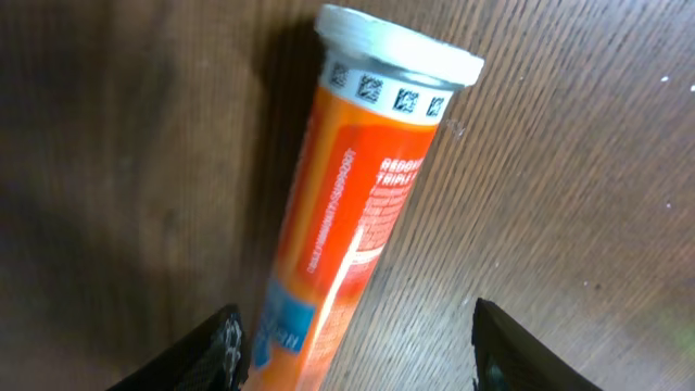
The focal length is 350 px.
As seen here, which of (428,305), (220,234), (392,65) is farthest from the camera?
(428,305)

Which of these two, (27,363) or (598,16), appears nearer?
(598,16)

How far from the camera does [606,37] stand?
0.294 feet

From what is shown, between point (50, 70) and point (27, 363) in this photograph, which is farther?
point (27, 363)

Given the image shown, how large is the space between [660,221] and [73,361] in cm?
22.5

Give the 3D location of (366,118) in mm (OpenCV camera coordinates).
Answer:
(4, -14, 66)

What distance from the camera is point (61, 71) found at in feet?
0.281

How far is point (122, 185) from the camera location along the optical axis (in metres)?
0.102

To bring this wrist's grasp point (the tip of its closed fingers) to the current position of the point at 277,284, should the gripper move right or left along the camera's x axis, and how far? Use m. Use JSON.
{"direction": "left", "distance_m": 0.018}

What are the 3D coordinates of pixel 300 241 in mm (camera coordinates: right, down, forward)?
(-10, 11, 84)

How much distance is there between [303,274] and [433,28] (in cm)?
6.8

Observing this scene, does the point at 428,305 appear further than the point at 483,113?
Yes

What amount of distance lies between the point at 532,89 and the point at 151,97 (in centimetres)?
10.1

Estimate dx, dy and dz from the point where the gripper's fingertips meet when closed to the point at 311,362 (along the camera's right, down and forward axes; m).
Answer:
(-0.009, 0.014, 0.007)

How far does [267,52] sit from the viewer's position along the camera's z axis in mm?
87

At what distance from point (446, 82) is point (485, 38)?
0.113 feet

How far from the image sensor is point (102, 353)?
0.449 ft

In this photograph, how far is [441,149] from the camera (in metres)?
0.102

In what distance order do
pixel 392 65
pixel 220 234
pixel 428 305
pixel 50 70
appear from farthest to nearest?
pixel 428 305 > pixel 220 234 > pixel 50 70 > pixel 392 65

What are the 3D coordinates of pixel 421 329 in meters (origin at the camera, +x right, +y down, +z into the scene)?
(0.031, 0.055, 0.141)

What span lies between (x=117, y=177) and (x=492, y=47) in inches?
4.27

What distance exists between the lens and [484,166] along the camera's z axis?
0.349ft

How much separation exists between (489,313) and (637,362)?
5.46 inches

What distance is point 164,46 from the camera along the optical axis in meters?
0.084

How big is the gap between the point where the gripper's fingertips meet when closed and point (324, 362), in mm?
19

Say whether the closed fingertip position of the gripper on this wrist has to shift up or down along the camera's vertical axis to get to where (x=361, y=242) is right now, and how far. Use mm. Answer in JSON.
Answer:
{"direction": "up", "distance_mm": 24}

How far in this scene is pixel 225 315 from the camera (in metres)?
0.084
